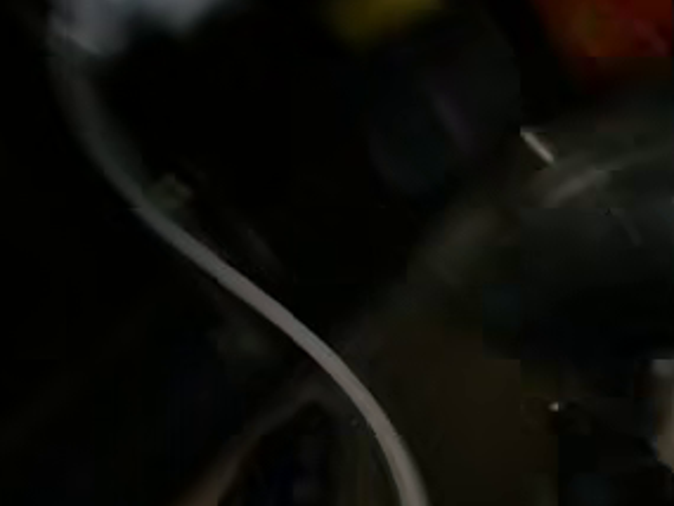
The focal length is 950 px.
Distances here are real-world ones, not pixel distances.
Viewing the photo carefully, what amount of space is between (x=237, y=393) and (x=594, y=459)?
46.0 cm

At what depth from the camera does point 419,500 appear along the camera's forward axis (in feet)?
1.745

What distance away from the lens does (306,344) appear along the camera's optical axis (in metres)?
0.526

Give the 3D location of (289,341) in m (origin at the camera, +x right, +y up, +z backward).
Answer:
(-0.027, -0.051, -0.540)

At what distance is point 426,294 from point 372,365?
0.200 feet

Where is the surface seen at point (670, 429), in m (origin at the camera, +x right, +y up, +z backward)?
(0.216, -0.114, -0.598)

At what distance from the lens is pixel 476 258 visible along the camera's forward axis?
60.6 centimetres

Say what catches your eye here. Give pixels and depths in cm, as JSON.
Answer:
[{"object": "white hose", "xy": [360, 393], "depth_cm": 52.3}]

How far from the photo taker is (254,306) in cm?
54.4

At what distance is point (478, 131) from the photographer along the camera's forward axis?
28.07 inches

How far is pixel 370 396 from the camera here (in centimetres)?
52.8

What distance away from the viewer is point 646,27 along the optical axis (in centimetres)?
68.0

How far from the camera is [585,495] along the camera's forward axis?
0.089 meters
